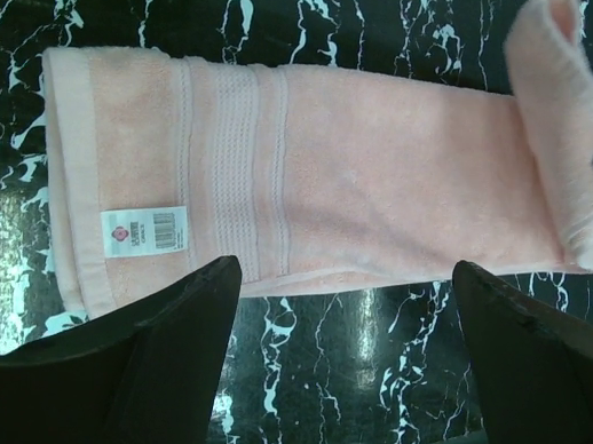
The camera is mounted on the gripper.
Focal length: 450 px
* **distance from camera to the small white label at x=135, y=232 (cm):** 27.6
* **the small white label at x=135, y=232 grasp width (cm):** 2.8
* **distance between the towel at x=339, y=179 and the small white label at x=135, y=232 (cm):** 14.4
